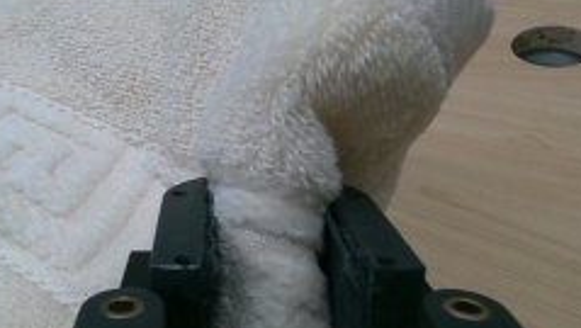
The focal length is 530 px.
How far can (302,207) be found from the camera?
3.46 inches

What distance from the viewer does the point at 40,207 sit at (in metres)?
0.09

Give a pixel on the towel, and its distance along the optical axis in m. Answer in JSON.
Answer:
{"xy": [66, 142], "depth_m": 0.109}

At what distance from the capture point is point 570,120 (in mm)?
324

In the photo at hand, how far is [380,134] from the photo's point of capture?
3.94 inches

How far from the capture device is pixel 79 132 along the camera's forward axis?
11.3cm

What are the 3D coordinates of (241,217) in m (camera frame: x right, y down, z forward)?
(-0.008, 0.009, 0.086)

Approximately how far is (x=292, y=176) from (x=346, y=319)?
2.4 cm

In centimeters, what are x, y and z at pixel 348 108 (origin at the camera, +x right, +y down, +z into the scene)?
(1.0, -0.9, 9.3)

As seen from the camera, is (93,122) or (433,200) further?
(433,200)

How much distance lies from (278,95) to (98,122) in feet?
0.16

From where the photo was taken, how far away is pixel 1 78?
0.14 m

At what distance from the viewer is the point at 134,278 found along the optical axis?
76 millimetres

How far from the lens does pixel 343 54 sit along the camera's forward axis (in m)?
0.09

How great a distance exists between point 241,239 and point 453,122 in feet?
0.90

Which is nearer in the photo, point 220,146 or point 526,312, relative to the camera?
point 220,146

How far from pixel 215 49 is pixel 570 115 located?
28.1 cm

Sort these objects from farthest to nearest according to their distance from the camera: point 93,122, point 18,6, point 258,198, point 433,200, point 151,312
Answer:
point 433,200 > point 18,6 > point 93,122 > point 258,198 > point 151,312
